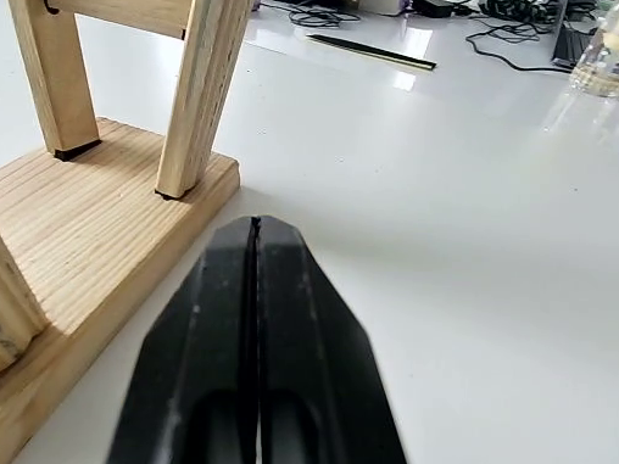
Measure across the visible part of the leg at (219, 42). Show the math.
Real span: about 2.9 cm
Edge pixels: (187, 33), (239, 48)
Span in pixels = sqrt((239 - 187)^2 + (48 - 33)^2) = 54 px
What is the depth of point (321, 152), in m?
0.346
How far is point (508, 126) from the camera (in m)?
0.433
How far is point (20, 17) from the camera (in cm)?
20.7
